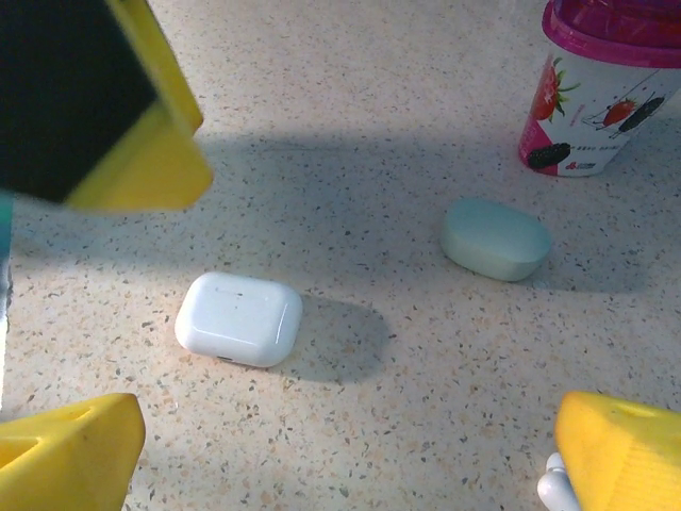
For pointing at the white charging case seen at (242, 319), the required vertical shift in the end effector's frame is down.
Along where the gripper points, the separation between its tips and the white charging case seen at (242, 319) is 3.8 inches.
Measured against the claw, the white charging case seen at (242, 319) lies left.
